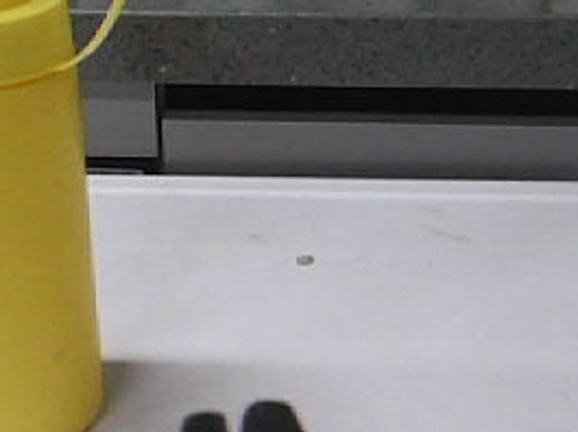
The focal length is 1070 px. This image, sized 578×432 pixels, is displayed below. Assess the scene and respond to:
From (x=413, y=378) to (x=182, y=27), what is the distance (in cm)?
22.8

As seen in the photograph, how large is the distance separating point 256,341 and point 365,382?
53 mm

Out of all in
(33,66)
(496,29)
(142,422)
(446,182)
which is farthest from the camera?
(446,182)

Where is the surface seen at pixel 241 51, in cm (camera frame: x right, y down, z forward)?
(-2.5, -8.6, 55.9)

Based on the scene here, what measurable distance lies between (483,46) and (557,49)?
0.037 metres

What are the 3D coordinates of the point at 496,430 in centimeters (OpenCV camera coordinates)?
(7.7, 8.0, 40.6)

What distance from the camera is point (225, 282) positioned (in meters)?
0.499

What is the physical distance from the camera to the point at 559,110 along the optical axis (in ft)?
1.965

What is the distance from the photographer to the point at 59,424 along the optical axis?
38.5 cm

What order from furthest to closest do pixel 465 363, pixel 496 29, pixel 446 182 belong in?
pixel 446 182 → pixel 496 29 → pixel 465 363

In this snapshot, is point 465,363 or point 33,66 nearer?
point 33,66

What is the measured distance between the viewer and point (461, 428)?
1.337ft

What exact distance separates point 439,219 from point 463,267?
1.90 inches

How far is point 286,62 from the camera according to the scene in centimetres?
56.0

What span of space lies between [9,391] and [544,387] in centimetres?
20.7

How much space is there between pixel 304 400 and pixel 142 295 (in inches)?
4.14

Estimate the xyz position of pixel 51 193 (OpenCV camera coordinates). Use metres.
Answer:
(-0.077, -0.007, 0.343)

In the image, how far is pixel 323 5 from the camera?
0.570m

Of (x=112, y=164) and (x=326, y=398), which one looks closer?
(x=326, y=398)

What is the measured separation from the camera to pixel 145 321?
470mm

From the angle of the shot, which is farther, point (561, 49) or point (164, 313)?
point (561, 49)

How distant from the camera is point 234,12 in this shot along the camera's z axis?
0.557 metres

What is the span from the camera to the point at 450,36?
55.2cm
